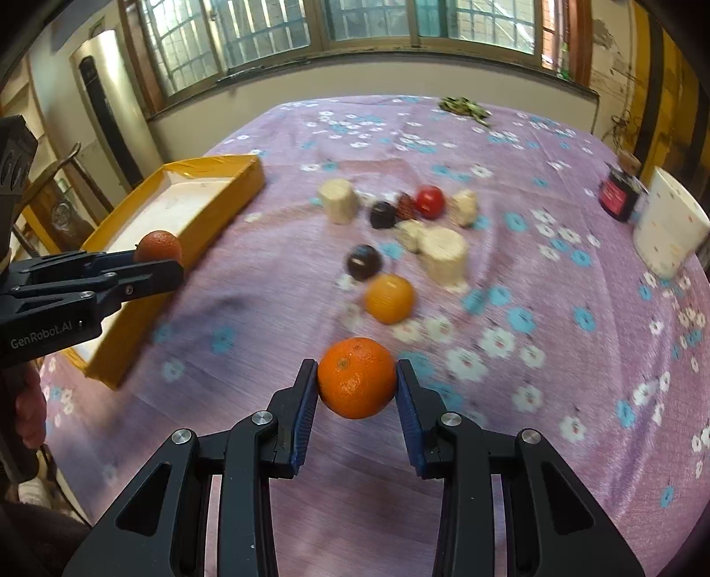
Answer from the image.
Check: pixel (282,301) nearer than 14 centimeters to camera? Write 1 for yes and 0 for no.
0

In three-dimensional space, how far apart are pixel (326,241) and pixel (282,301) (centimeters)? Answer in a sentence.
The Euclidean distance from pixel (326,241) to pixel (282,301) measures 6.9 centimeters.

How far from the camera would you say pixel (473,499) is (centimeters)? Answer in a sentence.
From where the picture was taken, pixel (473,499) is about 4.3 centimeters away.

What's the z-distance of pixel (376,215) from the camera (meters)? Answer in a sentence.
The distance from the camera to pixel (376,215) is 0.230 meters.

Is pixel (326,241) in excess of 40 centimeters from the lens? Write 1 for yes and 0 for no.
0

